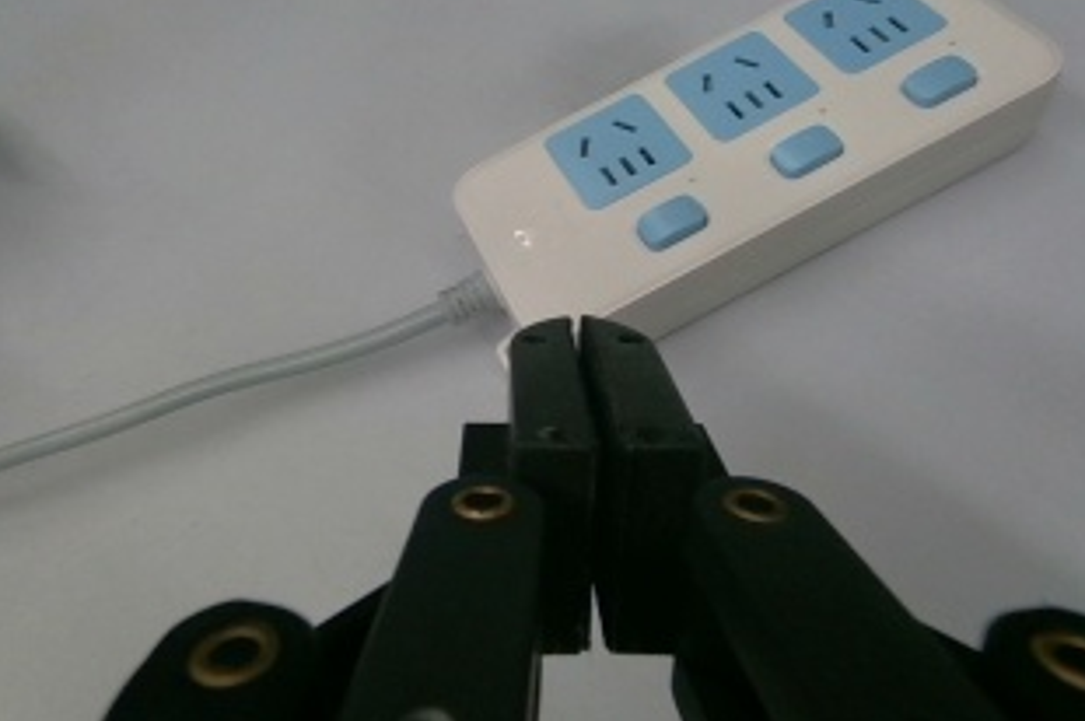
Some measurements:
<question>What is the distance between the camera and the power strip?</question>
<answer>about 20.9 centimeters</answer>
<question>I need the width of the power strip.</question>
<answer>about 7.1 centimeters</answer>
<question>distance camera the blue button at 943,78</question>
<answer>about 20.4 centimeters</answer>
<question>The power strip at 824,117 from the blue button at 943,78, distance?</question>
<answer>about 3.2 centimeters</answer>
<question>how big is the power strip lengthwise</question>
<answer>about 16.2 centimeters</answer>
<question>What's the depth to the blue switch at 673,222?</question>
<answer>about 20.4 centimeters</answer>
